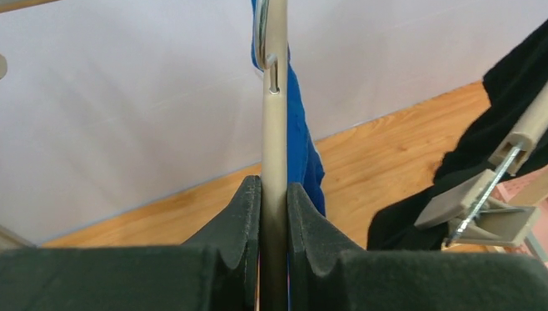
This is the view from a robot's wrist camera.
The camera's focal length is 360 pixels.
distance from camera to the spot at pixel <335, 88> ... 62.9 cm.
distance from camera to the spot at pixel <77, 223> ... 65.5 cm.
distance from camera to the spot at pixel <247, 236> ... 8.9 cm.
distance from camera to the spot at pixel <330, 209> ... 65.2 cm.
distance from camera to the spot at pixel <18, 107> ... 43.7 cm.
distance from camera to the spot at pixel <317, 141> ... 73.7 cm.
